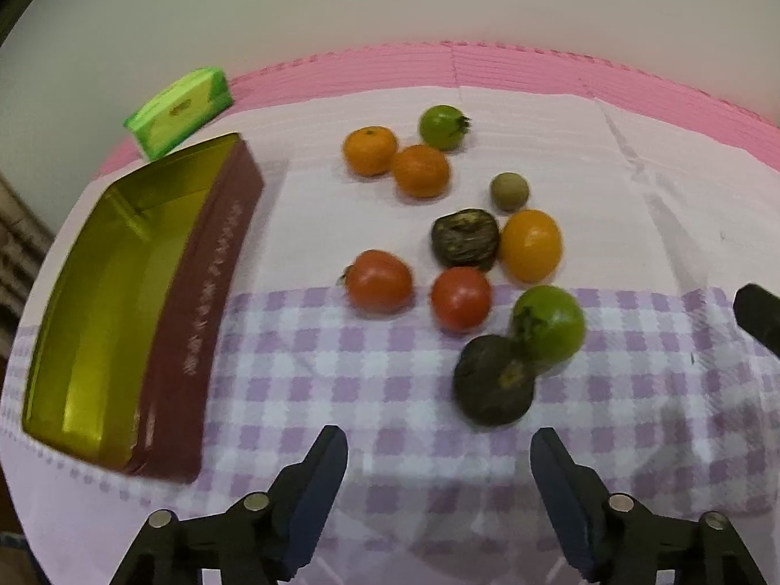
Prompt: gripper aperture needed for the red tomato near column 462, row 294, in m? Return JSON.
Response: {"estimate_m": 0.029}

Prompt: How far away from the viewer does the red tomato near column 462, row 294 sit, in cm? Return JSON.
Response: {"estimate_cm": 16.1}

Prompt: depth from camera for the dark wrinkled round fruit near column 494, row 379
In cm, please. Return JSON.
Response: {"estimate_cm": 14.3}

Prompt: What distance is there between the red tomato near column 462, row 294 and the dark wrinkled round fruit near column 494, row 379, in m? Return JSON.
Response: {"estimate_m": 0.043}

